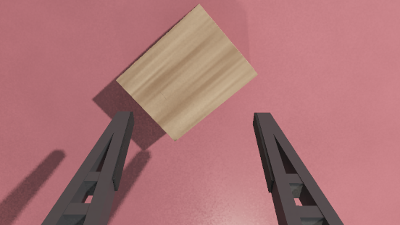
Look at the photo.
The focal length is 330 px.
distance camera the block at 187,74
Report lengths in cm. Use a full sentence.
Looking through the camera, the block at 187,74 is about 11.6 centimetres away.
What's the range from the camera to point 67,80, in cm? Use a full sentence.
Point 67,80 lies at roughly 13.5 centimetres from the camera.
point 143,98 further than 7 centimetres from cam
yes
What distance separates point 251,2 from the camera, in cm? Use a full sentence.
In this image, the depth of point 251,2 is roughly 12.5 centimetres.
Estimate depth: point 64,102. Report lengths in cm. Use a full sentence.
The distance between the lens and point 64,102 is 13.9 centimetres.
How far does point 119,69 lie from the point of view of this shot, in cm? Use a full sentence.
From the viewpoint of this photo, point 119,69 is 13.4 centimetres away.
